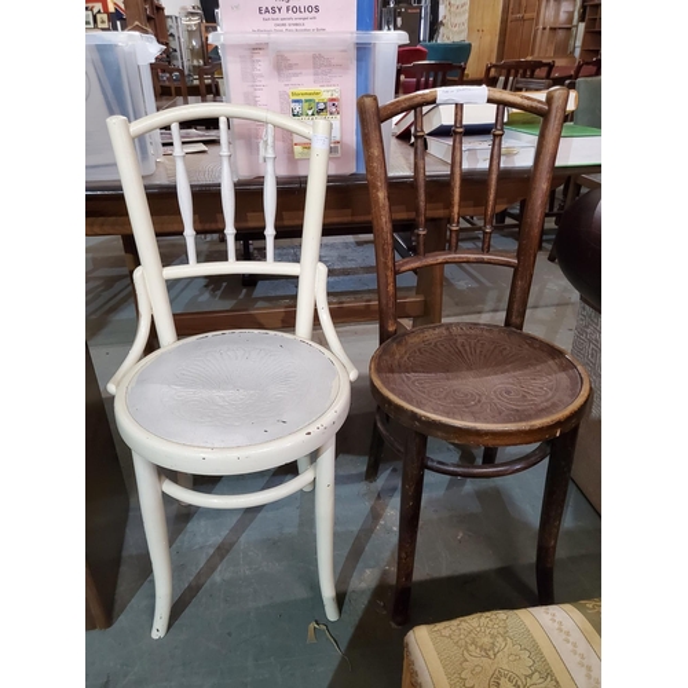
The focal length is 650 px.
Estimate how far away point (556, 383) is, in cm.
108.7
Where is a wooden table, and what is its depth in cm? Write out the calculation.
Pixel: (288, 218)
Edges: (86, 230), (597, 168)
Apparent size = √((597 - 86)² + (230 - 168)²) = 515 px
Real size ≈ 111.8 cm
Distance = focal length × real size / apparent size = 650 × 111.8 / 515 = 141.1 cm
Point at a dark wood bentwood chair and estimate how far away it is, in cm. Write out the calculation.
Pixel: (469, 355)
Edges: (449, 91), (544, 603)
Apparent size = √((544 - 449)² + (603 - 91)²) = 521 px
Real size ≈ 91.2 cm
Distance = focal length × real size / apparent size = 650 × 91.2 / 521 = 113.8 cm
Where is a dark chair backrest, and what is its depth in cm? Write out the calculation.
Pixel: (493, 180)
Edges: (380, 340), (512, 92)
Apparent size = √((512 - 380)² + (340 - 92)²) = 281 px
Real size ≈ 52.8 cm
Distance = focal length × real size / apparent size = 650 × 52.8 / 281 = 122.1 cm
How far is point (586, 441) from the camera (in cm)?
145.9
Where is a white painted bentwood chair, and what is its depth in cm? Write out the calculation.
Pixel: (227, 368)
Edges: (165, 632), (219, 103)
Apparent size = √((219 - 165)² + (632 - 103)²) = 532 px
Real size ≈ 88.3 cm
Distance = focal length × real size / apparent size = 650 × 88.3 / 532 = 107.9 cm
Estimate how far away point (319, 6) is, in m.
1.16
